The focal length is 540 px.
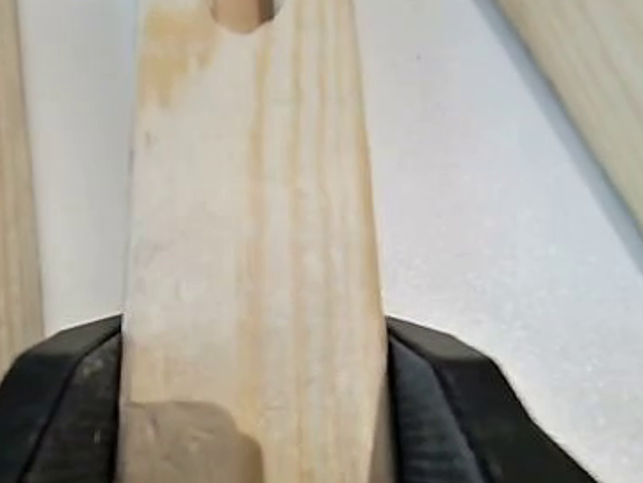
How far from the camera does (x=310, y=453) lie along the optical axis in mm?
72

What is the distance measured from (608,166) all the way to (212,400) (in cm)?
9.0

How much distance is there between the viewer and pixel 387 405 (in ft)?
0.253

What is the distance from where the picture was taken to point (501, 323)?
0.105m

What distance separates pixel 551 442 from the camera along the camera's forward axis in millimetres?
63

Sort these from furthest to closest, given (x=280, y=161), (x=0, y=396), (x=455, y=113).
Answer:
1. (x=455, y=113)
2. (x=280, y=161)
3. (x=0, y=396)

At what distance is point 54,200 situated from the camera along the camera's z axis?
0.369 feet

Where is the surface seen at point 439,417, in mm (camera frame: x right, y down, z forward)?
(15, 22, 67)

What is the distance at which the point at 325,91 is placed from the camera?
97 millimetres

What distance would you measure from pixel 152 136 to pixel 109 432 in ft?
0.162

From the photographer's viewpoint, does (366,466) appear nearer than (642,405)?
Yes

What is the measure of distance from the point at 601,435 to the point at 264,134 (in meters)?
0.078

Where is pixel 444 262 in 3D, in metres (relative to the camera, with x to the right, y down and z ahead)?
(0.024, 0.004, 0.110)

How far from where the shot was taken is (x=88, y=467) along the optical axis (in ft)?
0.216

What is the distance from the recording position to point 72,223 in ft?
0.363

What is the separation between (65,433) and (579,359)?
0.289 feet

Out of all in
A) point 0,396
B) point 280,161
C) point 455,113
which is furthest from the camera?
point 455,113

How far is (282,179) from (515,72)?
0.065 metres

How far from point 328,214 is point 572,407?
0.183 feet

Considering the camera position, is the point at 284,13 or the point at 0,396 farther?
the point at 284,13

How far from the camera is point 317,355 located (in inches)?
3.09

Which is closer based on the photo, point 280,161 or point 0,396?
point 0,396

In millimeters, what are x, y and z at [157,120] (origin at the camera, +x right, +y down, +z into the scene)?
(-28, -21, 94)
